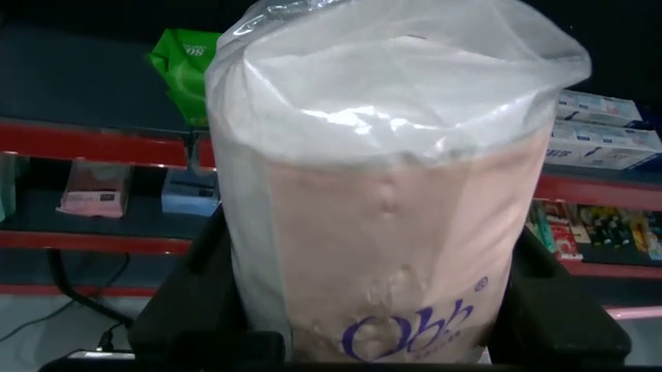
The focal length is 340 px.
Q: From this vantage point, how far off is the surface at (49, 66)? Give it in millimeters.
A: That's 399mm.
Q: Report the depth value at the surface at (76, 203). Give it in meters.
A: Maybe 0.70m.
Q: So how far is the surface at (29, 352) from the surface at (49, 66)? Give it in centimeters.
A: 102cm
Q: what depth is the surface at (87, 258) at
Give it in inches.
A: Estimated at 41in.
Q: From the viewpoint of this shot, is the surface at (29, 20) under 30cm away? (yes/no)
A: No
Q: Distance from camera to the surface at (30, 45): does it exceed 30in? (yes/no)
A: No
